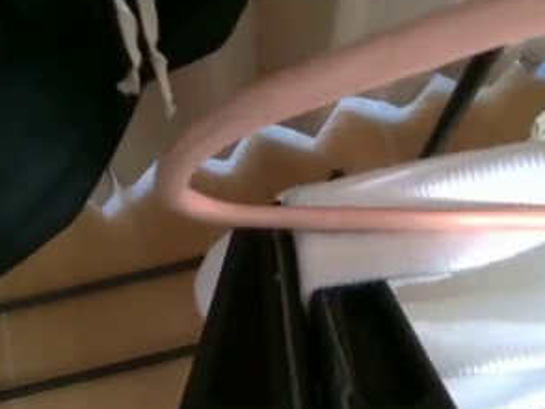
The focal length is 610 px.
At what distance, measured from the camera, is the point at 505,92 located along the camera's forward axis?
1.342 m

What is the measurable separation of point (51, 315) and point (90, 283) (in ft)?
0.302

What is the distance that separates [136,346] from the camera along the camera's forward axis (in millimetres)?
1067

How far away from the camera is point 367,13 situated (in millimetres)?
958

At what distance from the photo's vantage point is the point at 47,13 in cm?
29.7

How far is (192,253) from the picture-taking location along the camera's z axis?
114.3 cm

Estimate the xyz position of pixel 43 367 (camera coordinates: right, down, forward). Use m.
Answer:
(-0.413, 0.293, 1.046)

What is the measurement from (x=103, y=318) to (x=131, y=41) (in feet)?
2.744

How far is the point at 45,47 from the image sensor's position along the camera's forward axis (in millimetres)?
314

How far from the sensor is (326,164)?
4.051 ft

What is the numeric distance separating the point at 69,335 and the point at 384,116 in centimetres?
77.0

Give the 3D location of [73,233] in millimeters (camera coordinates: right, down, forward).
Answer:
(-389, 57, 1157)

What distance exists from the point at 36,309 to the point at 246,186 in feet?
1.524

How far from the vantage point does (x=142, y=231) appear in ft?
3.803

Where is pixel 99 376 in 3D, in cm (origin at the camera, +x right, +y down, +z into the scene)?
(-30.8, 30.6, 103.7)

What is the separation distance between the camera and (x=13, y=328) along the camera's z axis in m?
1.073

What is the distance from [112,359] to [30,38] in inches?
33.56
